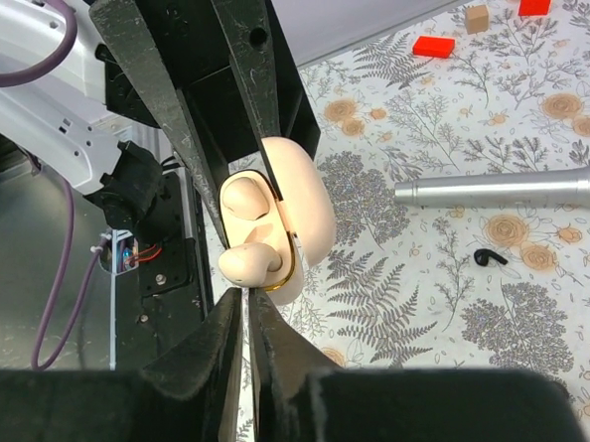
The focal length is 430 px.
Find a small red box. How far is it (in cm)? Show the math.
Location: (434, 47)
Opposite edges: (415, 45), (453, 48)
Span in the image = √((453 − 415)² + (48 − 45)²) = 38 px
Real span ≈ 5.2 cm
Distance = focal length × real span / span in the image = 430 × 5.2 / 38 = 58.8 cm
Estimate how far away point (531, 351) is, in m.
0.39
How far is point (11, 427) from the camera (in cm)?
3.1
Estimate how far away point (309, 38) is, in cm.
74.7
